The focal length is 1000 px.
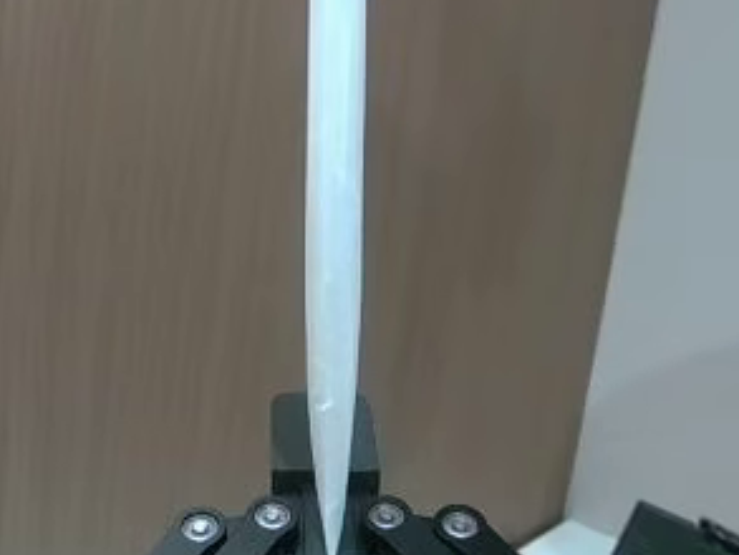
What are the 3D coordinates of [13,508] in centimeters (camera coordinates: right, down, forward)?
(-14.8, 9.6, 40.8)

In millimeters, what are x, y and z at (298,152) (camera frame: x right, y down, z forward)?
(-35, -62, 489)

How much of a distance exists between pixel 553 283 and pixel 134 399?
0.393 meters

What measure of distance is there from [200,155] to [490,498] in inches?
16.81

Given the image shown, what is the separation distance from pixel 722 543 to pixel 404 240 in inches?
12.36

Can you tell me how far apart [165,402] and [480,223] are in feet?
0.867

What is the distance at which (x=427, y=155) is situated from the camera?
57.8 centimetres

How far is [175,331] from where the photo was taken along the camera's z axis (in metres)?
0.455

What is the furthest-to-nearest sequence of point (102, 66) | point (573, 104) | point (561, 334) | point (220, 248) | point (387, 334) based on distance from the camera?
point (561, 334) > point (573, 104) > point (387, 334) > point (220, 248) > point (102, 66)

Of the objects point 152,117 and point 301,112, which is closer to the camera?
point 152,117

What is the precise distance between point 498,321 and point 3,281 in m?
0.399

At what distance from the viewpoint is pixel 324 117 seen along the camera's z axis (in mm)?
152

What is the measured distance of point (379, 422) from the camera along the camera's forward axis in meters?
0.615

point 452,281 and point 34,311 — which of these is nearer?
point 34,311

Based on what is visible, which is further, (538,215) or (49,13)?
(538,215)

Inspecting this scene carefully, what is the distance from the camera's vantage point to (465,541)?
0.157m

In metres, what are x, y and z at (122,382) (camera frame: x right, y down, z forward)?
(-0.110, 0.046, 0.437)

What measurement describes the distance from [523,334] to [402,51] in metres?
0.276

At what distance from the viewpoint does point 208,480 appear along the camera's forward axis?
1.647 feet

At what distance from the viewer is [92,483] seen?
439 millimetres

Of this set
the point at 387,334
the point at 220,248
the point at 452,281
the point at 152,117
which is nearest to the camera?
the point at 152,117

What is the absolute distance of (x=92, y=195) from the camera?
1.296 feet

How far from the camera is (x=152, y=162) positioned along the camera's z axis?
16.38 inches
